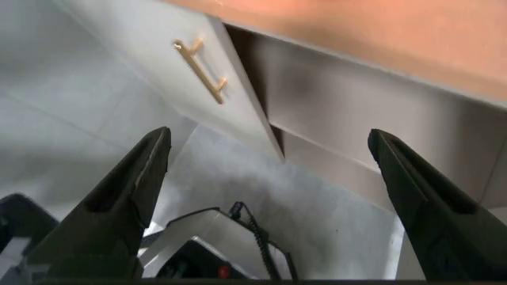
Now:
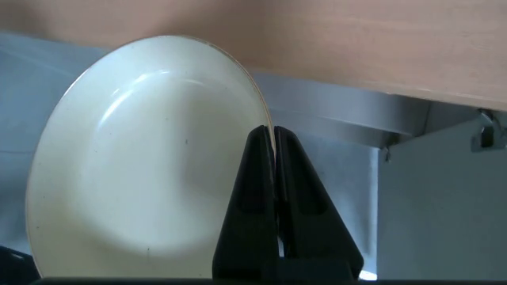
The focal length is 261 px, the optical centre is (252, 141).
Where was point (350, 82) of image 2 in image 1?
[458, 76]
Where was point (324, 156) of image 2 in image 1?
[342, 214]
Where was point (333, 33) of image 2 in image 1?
[442, 24]
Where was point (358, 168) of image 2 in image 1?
[377, 237]
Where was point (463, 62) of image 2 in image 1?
out of view
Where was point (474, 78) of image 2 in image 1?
out of view
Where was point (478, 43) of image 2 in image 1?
out of view
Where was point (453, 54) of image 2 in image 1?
out of view
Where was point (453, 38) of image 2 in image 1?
out of view
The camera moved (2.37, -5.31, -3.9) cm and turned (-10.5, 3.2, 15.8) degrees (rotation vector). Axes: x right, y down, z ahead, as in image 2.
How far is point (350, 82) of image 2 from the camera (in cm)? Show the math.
In image 1: (458, 76)
Lens distortion: small
Without the rotation = (458, 76) rotated by (10.5, -3.2, -15.8) degrees = (419, -29)
Shift in y = -29 - 82 = -111 px
Pixels from centre = -29 - 141 = -170 px
Depth = (focal length * move down - pixels from centre * move ahead) / shift = (261 * (-5.31) - (-170) * (-3.9)) / (-111) = (-1385.91 - 663) / (-111) = -2048.91 / (-111) = 18.5 cm
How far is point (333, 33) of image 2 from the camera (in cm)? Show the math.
In image 1: (442, 24)
Lens distortion: small
Without the rotation = (442, 24) rotated by (10.5, -3.2, -15.8) degrees = (394, -85)
Shift in y = -85 - 33 = -118 px
Pixels from centre = -85 - 141 = -226 px
Depth = (focal length * move down - pixels from centre * move ahead) / shift = (261 * (-5.31) - (-226) * (-3.9)) / (-118) = (-1385.91 - 881.4) / (-118) = -2267.31 / (-118) = 19.2 cm
